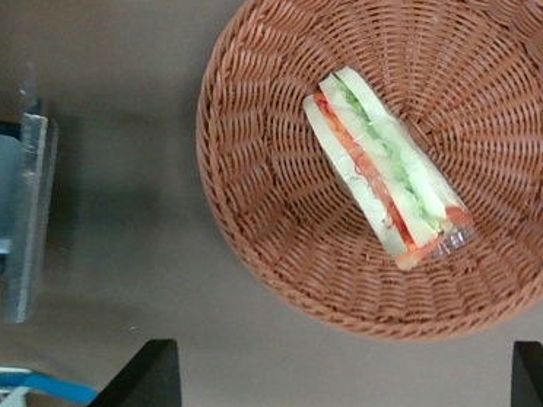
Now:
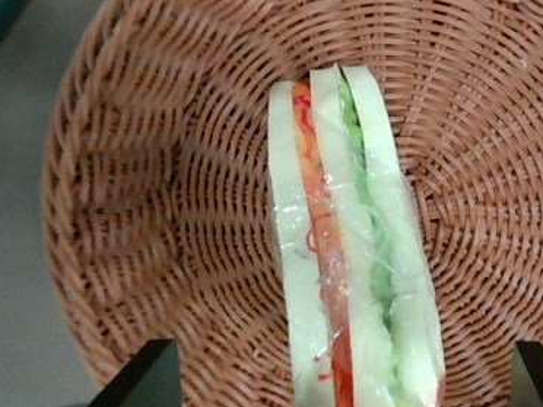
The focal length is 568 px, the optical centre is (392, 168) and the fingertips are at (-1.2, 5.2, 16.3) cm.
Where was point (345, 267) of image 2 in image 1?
[379, 174]
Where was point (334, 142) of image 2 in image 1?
[348, 115]
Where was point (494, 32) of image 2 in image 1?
[452, 15]
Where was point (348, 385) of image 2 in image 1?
[403, 226]
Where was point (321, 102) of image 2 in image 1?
[332, 98]
